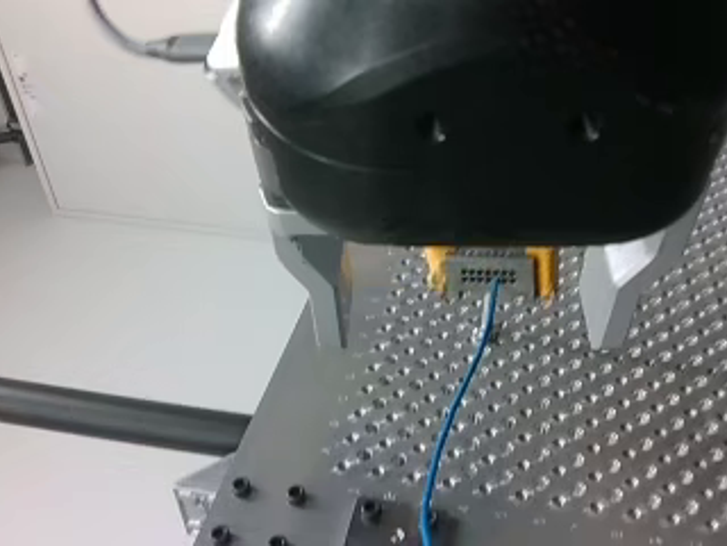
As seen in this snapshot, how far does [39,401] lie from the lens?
475 millimetres

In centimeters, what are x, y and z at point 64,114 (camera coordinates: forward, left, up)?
(169.5, 69.8, 37.0)

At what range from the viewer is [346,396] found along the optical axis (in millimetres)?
433

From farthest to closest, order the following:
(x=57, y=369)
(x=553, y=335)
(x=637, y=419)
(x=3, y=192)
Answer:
1. (x=3, y=192)
2. (x=57, y=369)
3. (x=553, y=335)
4. (x=637, y=419)

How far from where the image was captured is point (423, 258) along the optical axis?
55.1cm

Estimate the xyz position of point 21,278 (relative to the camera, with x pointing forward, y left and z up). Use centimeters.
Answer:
(168.7, 79.6, -1.4)

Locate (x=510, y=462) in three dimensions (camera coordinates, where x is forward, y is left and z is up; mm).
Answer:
(389, -84, -109)

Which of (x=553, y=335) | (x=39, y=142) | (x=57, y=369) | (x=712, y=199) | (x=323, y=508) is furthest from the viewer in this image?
(x=39, y=142)

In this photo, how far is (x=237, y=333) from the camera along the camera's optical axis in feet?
5.028

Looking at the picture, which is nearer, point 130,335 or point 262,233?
point 130,335

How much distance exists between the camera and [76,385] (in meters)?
1.420

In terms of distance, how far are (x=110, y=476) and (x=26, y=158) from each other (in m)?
1.205

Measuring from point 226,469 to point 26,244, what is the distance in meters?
1.594

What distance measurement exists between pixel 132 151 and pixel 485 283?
1.533m

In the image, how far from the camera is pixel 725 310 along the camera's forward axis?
49.3 cm

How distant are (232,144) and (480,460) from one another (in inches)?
53.53

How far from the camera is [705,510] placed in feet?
1.180

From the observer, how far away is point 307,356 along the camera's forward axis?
1.521 feet

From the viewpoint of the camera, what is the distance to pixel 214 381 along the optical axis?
1.420m

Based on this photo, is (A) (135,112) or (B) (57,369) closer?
(B) (57,369)

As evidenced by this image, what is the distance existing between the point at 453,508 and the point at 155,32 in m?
1.421

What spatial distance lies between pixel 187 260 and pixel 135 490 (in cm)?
63.8

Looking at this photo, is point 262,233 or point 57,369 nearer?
point 57,369
